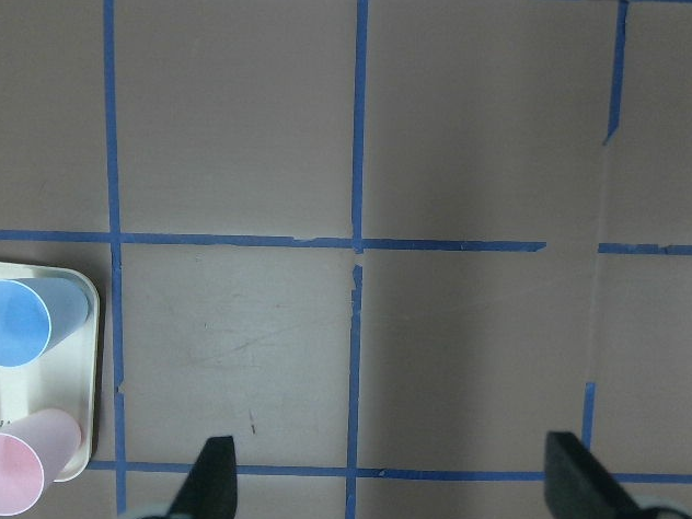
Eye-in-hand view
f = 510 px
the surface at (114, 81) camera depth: 19 in.
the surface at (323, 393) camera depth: 20 in.
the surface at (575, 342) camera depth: 20 in.
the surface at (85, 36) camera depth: 19 in.
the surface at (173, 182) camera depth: 20 in.
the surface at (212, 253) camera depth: 20 in.
